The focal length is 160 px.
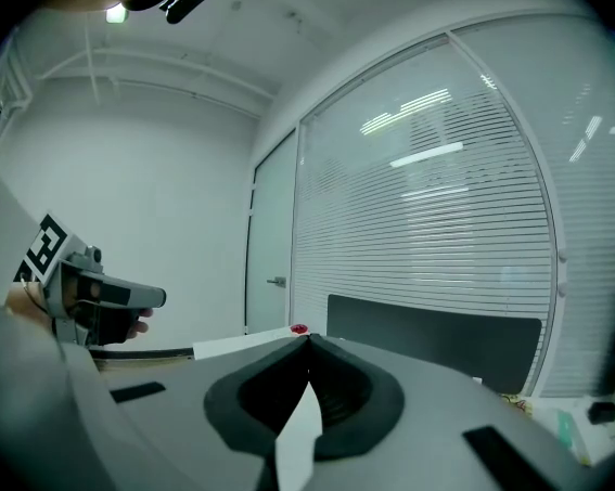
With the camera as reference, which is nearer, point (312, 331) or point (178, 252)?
point (312, 331)

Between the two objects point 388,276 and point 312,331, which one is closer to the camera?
point 388,276

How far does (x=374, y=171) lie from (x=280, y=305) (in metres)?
1.029

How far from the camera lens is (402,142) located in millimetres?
573

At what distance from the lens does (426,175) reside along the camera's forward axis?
0.499 meters

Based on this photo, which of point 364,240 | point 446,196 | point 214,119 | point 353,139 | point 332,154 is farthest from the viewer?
point 214,119

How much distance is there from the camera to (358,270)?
0.688 metres

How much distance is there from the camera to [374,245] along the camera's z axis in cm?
64.4

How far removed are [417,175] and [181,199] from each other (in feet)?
6.460

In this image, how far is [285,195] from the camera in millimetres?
1243

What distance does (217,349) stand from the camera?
57.3cm

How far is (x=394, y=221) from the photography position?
590 millimetres

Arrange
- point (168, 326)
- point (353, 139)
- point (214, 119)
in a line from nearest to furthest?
1. point (353, 139)
2. point (168, 326)
3. point (214, 119)

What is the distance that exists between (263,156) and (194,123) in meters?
1.042

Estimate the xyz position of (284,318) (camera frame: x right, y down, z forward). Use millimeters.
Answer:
(-162, 509, 1081)

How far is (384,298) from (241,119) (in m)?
2.655

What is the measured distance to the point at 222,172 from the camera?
172.7 cm

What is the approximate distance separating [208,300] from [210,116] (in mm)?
2261

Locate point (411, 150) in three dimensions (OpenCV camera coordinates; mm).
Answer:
(418, -393, 545)

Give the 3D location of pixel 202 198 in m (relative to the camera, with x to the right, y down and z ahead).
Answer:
(-1.137, -0.511, 1.580)

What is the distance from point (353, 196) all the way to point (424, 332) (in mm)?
635

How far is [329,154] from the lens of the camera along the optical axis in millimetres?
917

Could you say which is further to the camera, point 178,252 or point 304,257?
point 178,252
